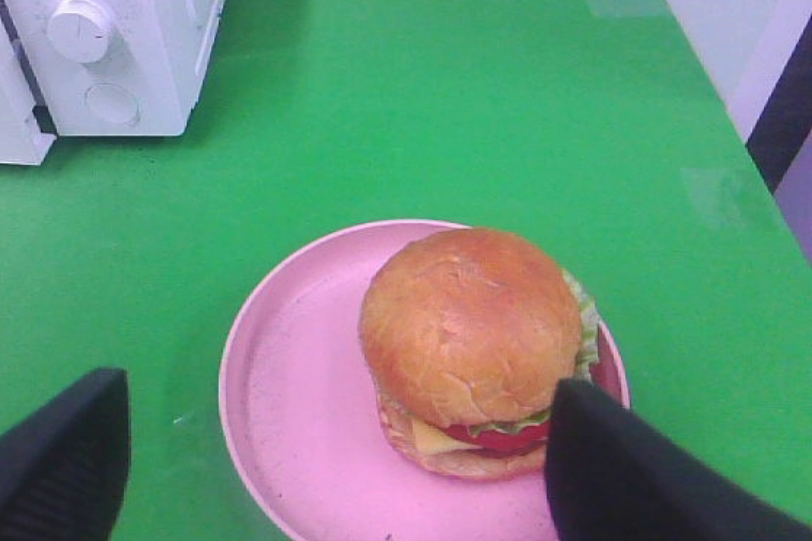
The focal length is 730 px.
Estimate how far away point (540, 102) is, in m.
0.567
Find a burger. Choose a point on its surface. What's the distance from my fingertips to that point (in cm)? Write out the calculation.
Where the fingertips would meet: pixel (346, 423), depth ≈ 12.0 cm
Burger: pixel (473, 322), depth ≈ 30.8 cm
Forward = object depth - fingertip depth = 30.8 - 12.0 = 18.8 cm
Right of the fingertips ≈ 5.4 cm
Down from the fingertips ≈ 0.6 cm
Straight-line distance = sqrt(forward^2 + right^2 + down^2) = sqrt(18.8^2 + 5.4^2 + 0.6^2) = 19.6 cm
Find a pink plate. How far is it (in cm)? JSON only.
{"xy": [395, 524], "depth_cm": 34.7}
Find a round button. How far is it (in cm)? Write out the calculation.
Pixel: (80, 28)
Edges: (64, 55), (97, 6)
Apparent size = sqrt((97 - 64)^2 + (55 - 6)^2) = 59 px
Physical size ≈ 3.9 cm
Distance from the camera = focal length * physical size / apparent size = 730 * 3.9 / 59 = 48.3 cm
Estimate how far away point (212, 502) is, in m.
0.362
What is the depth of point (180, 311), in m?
0.443
